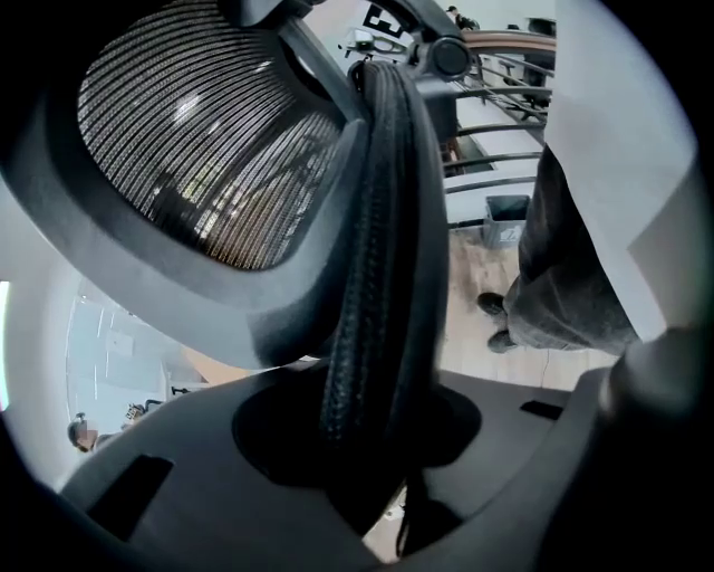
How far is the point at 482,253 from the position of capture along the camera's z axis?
34.71 inches

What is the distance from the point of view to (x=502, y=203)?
0.689 meters

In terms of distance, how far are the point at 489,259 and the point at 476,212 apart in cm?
29.8

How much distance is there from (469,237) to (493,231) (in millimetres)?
240

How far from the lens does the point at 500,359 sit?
26.34 inches

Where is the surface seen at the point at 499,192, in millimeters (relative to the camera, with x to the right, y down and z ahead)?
(810, -497, 702)

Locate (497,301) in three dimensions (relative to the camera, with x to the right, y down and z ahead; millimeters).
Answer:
(737, 102, 714)

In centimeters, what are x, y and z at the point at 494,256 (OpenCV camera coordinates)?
(84.7, -15.1, 83.8)

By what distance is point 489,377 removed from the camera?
66.2 cm

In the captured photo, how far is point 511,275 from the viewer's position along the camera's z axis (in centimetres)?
75.9

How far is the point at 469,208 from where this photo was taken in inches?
34.17

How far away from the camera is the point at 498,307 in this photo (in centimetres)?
70.1

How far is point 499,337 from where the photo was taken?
0.693m

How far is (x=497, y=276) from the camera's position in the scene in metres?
0.802
